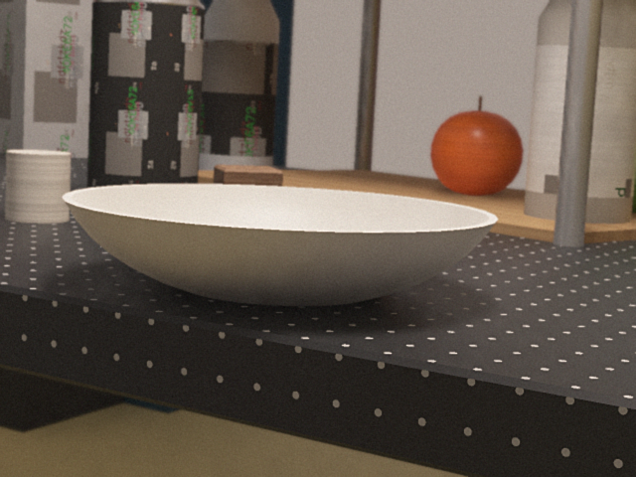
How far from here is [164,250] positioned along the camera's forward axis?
37.7cm

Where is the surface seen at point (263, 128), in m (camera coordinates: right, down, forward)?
(-0.045, -0.092, 0.999)

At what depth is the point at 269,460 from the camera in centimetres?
260.1

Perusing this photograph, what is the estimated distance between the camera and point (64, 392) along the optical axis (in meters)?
2.799

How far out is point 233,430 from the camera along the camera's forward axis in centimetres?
281.0

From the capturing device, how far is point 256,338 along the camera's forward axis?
1.184 ft

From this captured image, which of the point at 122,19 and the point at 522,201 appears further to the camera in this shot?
the point at 522,201

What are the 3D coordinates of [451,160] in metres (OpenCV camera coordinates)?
(0.090, -0.053, 0.805)

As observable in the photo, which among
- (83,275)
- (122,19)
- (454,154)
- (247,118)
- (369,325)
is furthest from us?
(247,118)

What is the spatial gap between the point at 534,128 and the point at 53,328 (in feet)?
1.238

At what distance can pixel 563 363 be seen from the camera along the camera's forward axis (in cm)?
34.1

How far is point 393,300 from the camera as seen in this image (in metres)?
0.428

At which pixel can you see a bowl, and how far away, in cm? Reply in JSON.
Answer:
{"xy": [278, 252], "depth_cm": 36.5}

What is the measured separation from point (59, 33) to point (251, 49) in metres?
0.188

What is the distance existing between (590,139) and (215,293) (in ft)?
0.939

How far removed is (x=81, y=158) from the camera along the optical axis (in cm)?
107.9
